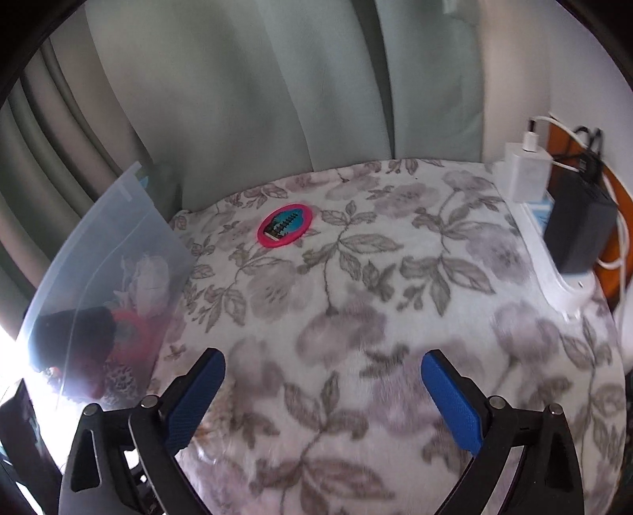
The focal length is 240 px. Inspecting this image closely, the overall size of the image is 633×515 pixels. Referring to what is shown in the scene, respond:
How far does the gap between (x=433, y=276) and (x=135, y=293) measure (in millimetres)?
296

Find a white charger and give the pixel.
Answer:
[528, 174]

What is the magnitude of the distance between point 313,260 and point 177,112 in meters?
0.287

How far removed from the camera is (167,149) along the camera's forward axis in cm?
29.3

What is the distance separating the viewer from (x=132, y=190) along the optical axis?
0.194m

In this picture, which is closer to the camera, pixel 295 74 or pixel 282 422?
pixel 282 422

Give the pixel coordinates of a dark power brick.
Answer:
(579, 234)

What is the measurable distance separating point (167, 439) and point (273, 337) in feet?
0.474

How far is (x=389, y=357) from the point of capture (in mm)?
155

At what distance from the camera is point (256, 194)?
0.355m

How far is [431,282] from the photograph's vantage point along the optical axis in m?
0.178

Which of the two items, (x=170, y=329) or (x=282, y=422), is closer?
(x=282, y=422)

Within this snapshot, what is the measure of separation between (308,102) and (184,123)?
184 mm

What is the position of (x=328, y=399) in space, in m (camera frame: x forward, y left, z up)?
(0.151, -0.006, -0.082)

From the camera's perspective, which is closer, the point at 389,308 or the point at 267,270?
the point at 389,308

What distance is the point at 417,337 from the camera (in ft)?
0.512

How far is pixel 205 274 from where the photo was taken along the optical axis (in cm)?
28.6

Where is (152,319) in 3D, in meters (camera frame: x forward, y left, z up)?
(0.234, 0.196, -0.048)

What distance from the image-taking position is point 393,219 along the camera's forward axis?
233 millimetres
